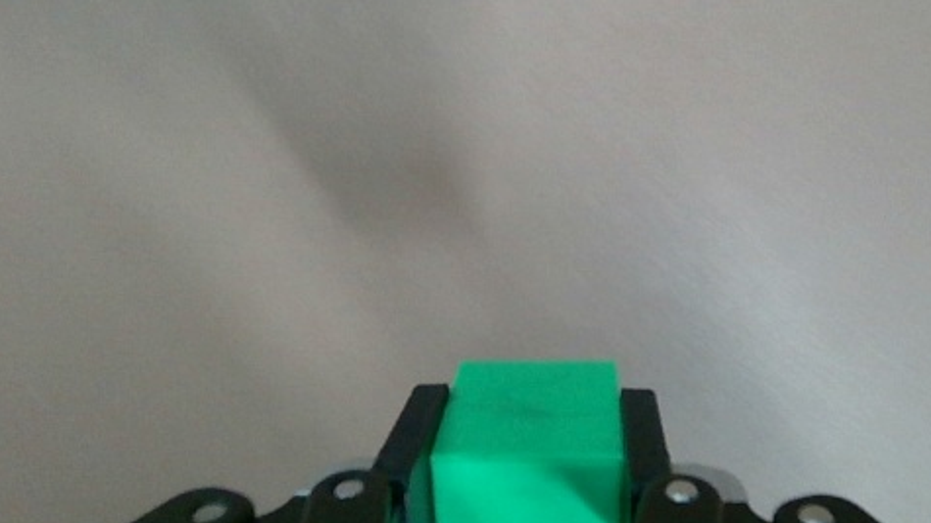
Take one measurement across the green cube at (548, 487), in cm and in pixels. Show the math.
Real span ≈ 3.3 cm
Opposite edges: (432, 487), (628, 487)
Apparent span = 628 - 432 = 196 px
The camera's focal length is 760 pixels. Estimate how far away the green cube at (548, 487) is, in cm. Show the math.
Depth = focal length · real span / apparent span = 760 · 3.3 / 196 = 12.8 cm
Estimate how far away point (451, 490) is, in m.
0.126
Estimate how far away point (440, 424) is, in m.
0.147
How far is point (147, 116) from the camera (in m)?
0.226
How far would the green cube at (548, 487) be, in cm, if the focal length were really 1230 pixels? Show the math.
Depth = focal length · real span / apparent span = 1230 · 3.3 / 196 = 20.7 cm
